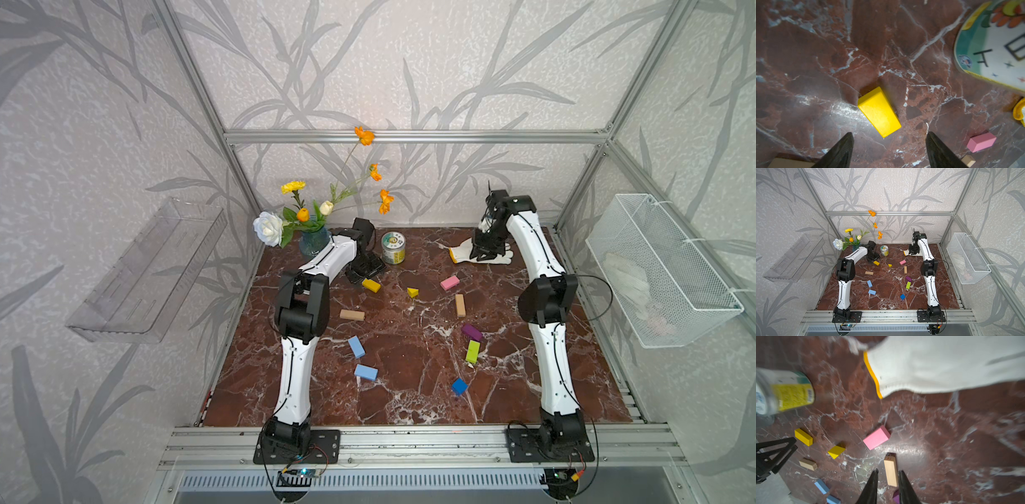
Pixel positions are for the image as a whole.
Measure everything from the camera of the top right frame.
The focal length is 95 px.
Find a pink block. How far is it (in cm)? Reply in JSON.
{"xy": [981, 141], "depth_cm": 21.0}
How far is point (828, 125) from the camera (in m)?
0.113
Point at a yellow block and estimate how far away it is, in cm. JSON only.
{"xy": [879, 112], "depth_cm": 10.7}
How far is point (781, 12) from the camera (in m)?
0.069
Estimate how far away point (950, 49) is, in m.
0.116
